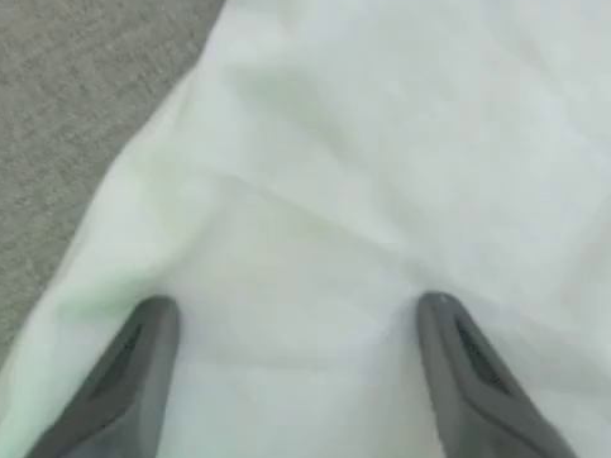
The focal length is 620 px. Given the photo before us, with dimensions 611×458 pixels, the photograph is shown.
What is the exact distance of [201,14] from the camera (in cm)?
10.5

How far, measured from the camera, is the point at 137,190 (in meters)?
0.10

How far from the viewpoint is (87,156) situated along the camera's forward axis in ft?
0.33

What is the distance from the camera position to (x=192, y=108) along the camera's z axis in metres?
0.10

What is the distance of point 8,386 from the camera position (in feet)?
0.31

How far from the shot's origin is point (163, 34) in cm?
10.4

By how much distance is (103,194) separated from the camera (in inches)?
3.93
